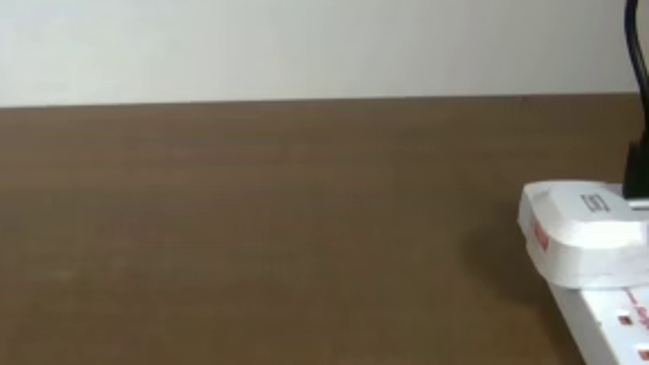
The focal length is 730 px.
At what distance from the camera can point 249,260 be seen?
1.388ft

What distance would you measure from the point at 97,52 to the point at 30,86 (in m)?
0.071

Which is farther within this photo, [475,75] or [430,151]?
[475,75]

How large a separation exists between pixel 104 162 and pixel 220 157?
88 mm

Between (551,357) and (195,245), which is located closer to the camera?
(551,357)

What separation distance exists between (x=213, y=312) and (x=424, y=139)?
250 mm

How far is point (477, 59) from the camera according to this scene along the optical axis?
62.9 centimetres

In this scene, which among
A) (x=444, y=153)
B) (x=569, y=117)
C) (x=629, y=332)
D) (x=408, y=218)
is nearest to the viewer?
(x=629, y=332)

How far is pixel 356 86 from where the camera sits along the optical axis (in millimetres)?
632

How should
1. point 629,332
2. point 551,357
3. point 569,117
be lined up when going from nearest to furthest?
point 629,332
point 551,357
point 569,117

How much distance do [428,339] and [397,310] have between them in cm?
2.5

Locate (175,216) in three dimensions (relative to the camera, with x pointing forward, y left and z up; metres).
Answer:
(0.466, 0.097, -0.022)

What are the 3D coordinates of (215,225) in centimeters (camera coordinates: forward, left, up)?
(45.7, 6.9, -2.7)

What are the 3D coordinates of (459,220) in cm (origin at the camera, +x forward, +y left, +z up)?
(47.0, -8.0, -2.4)

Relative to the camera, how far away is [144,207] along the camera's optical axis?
1.554ft

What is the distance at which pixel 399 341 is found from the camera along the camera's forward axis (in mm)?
369

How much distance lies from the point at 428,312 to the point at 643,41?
360 millimetres

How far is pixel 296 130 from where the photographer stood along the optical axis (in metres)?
0.579

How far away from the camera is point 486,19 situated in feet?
2.010

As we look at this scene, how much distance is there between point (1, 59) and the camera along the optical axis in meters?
0.592

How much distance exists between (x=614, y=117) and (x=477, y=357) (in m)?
0.317

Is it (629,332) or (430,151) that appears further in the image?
(430,151)

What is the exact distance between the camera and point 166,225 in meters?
0.455
